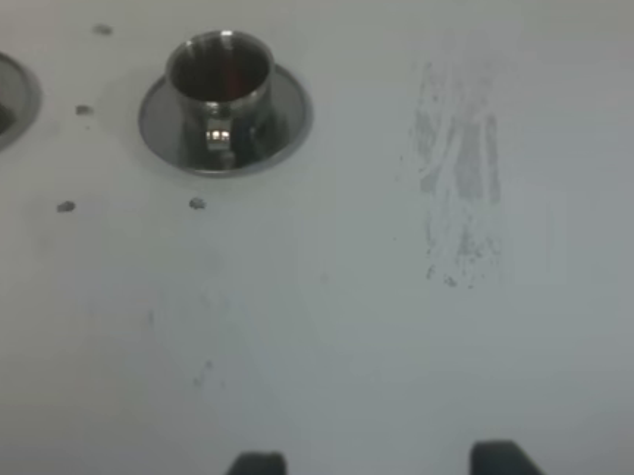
Compute the depth of the spot at [5, 207] in camera coordinates. Give it in centimeters.
~47.6 cm.
How far is the spot at [499, 439] from where the picture was taken (centimeters)?
~37.8 cm.
Relative to the camera, is the spot at [593, 468] farther off than the spot at [115, 56]? Write 1 for yes and 0 for no.
0
the depth at the spot at [283, 402] (centimeters)?
~39.4 cm.
Looking at this photo, is the spot at [358, 159] or the spot at [435, 461] farther from where the picture was taken?
The spot at [358, 159].
Give the 3D distance separating the spot at [435, 461] and the spot at [593, 468]. Give it in centimeters.
~6.6 cm.
How far from the spot at [5, 207] is the spot at [115, 56] (centimeters)?
~12.9 cm.
What's the distance between the spot at [283, 402] and the spot at [499, 439] (centimeters)?
~9.6 cm.
